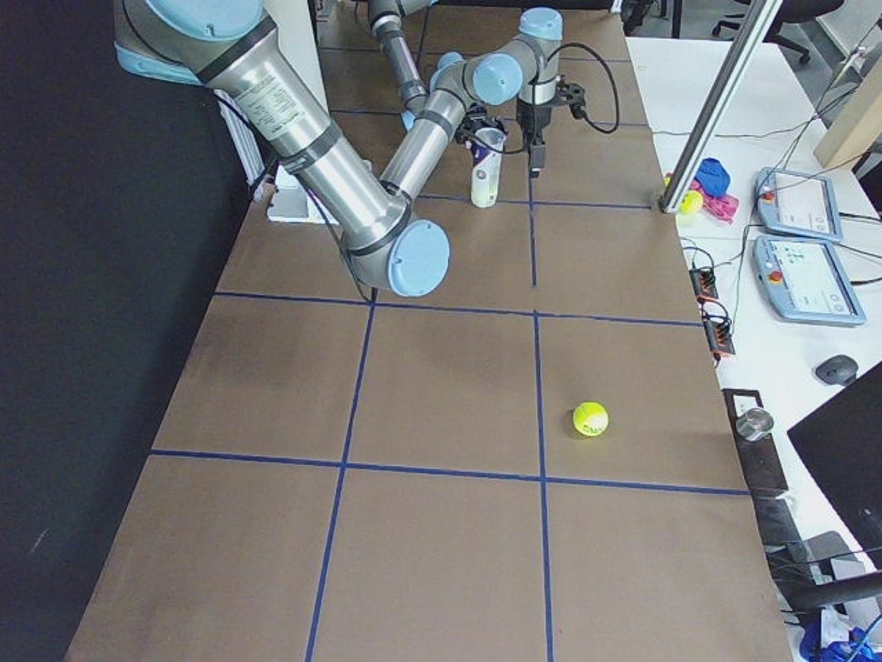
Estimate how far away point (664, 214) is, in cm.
142.7
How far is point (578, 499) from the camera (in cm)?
98.2
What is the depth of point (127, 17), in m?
0.604
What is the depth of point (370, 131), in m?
1.645
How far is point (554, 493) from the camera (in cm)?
98.8
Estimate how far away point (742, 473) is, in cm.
101.6
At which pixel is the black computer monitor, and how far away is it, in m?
(841, 442), 0.884 m
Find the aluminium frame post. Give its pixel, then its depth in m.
(751, 31), 1.030 m
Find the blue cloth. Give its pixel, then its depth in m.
(711, 174), 1.671 m
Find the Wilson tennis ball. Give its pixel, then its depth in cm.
(590, 418), 102.0 cm
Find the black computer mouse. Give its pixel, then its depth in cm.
(837, 370), 123.2 cm
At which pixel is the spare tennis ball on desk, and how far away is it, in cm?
(692, 202), 154.8 cm
